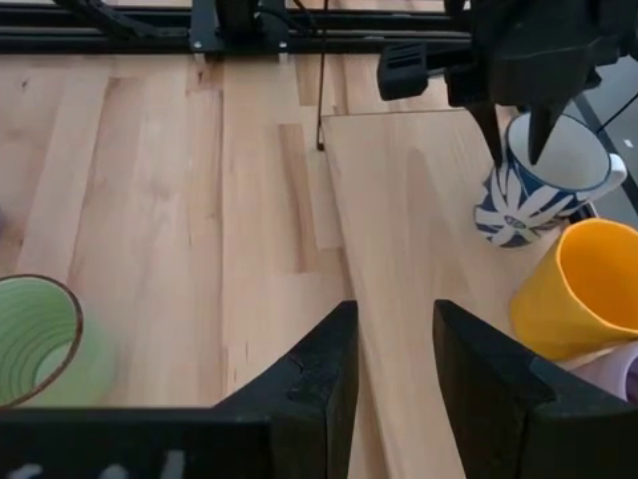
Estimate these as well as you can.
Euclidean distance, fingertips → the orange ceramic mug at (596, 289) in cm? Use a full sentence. The straight-line distance between the gripper tips and the orange ceramic mug at (596, 289) is 30.1 centimetres.
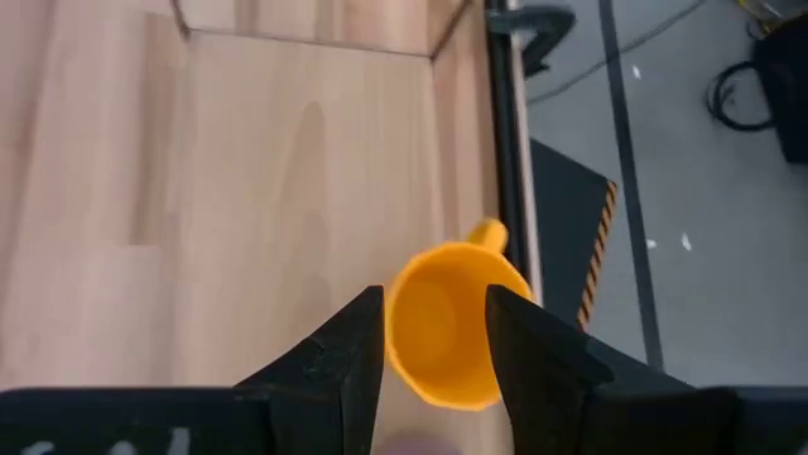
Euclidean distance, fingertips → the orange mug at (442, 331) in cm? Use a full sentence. The straight-line distance between the gripper tips and the orange mug at (442, 331) is 19.8 centimetres.
